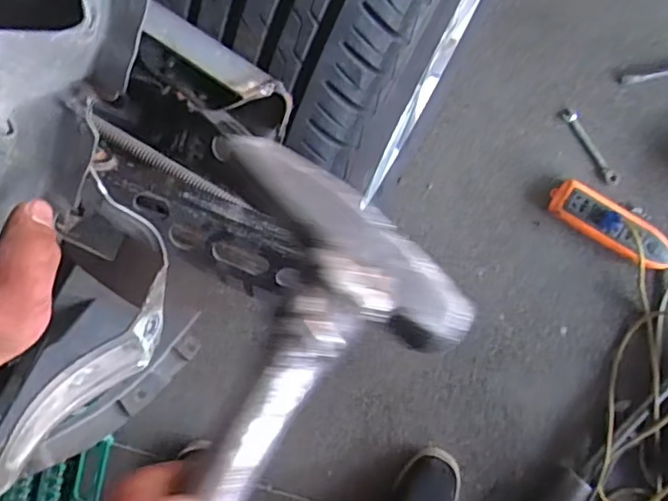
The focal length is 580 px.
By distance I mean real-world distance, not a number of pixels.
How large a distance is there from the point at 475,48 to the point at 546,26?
0.13 meters

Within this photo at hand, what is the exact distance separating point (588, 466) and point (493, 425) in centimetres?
17.8

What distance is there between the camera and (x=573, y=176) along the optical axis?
103.2 cm

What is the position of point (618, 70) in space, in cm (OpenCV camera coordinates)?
(52.0, -32.8, 103.0)

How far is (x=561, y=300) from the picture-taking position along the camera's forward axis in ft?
3.32

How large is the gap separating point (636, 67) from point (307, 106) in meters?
0.86

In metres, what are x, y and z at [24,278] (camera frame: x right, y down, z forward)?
(-0.135, 0.012, 0.260)

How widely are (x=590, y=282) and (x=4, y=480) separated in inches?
37.47

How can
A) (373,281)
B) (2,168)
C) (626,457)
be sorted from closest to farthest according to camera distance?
(373,281) → (2,168) → (626,457)

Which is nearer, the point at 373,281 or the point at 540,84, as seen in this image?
the point at 373,281

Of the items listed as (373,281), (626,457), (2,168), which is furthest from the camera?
(626,457)

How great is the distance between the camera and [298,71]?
1.341 feet

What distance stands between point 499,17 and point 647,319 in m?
0.60

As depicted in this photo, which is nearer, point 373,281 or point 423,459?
point 373,281

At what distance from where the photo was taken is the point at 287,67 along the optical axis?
16.13 inches

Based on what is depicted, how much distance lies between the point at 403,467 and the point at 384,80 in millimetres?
782

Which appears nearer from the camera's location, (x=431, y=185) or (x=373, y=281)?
(x=373, y=281)

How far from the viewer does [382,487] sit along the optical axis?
1014mm

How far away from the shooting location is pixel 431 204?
3.398 feet

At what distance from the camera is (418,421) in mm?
1025

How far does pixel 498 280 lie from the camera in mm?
1021

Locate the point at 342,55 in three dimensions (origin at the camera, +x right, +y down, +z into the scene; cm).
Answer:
(0.6, -13.3, 39.4)

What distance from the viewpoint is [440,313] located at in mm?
237
